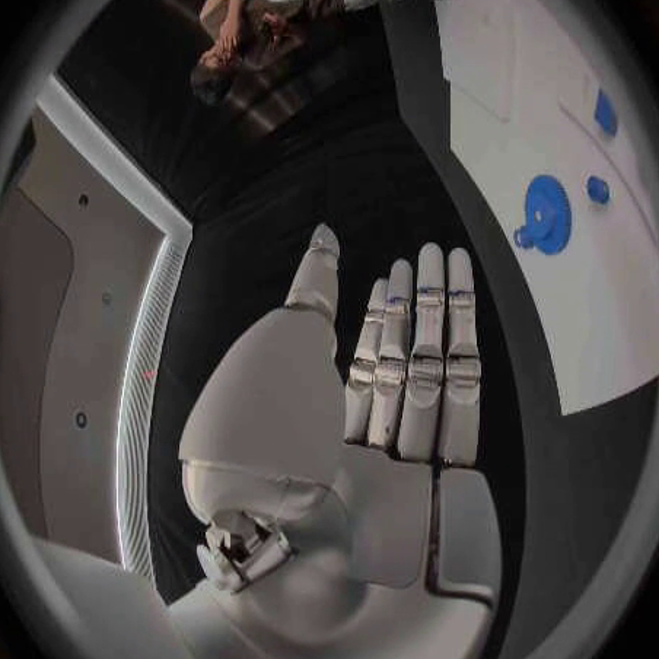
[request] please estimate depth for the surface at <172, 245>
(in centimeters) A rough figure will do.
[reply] 135 centimeters
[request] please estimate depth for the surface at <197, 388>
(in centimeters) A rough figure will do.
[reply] 95 centimeters
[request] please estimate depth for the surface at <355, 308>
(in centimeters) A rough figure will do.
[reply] 70 centimeters
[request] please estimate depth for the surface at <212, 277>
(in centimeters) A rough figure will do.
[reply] 114 centimeters
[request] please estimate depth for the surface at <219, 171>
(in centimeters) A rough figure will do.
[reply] 115 centimeters
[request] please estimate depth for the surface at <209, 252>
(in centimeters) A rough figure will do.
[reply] 125 centimeters
